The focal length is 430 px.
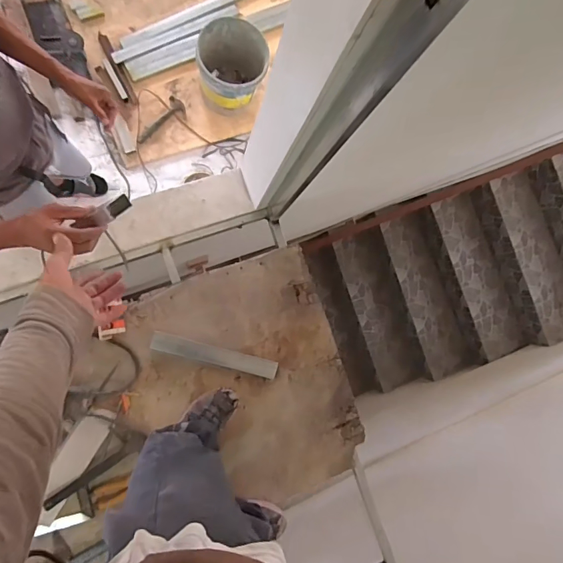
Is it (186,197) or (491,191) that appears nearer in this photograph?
(186,197)

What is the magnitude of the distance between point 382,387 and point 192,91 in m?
1.944

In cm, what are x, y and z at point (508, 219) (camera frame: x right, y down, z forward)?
(121.3, -33.0, 230.2)

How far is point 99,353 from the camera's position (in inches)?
44.00

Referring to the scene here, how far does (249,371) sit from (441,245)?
66.80 inches

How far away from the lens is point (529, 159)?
223.2 cm

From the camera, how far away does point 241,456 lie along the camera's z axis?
119.5cm

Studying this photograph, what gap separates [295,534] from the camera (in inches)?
69.56

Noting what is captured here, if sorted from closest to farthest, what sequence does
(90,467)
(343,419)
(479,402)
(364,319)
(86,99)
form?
(86,99) → (90,467) → (343,419) → (479,402) → (364,319)

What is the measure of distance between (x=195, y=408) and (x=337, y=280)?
1.734m

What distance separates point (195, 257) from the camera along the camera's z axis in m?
1.812

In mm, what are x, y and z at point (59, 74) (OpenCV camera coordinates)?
(-502, -467, 972)

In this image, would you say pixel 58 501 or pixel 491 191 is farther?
pixel 491 191

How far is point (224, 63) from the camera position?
70.91 inches

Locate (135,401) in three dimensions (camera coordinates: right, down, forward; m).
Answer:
(-0.386, 0.319, 1.142)

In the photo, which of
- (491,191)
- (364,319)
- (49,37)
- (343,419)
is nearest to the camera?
(343,419)

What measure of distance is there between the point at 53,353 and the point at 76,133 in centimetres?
162.6

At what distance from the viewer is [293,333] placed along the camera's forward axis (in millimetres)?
1232

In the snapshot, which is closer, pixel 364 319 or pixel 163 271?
pixel 163 271

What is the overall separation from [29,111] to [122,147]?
85.6 centimetres

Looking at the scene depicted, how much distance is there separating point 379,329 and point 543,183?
117.6cm

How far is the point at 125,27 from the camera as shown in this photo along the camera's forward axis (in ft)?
6.050

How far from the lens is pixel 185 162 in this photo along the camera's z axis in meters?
1.869
